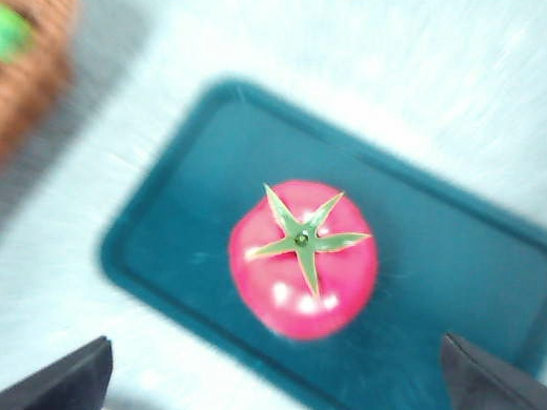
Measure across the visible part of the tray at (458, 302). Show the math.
Real size ≈ 15.8 cm
Opposite edges: (276, 385), (401, 160)
Apparent size = √((401 - 276)² + (385 - 160)²) = 257 px
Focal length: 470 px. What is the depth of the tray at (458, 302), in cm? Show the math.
Depth = focal length · real size / apparent size = 470 · 15.8 / 257 = 28.9 cm
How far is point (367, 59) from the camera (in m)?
0.328
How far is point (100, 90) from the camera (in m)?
0.336
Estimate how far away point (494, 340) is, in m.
0.272
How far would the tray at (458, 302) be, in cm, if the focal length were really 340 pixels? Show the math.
Depth = focal length · real size / apparent size = 340 · 15.8 / 257 = 20.9 cm
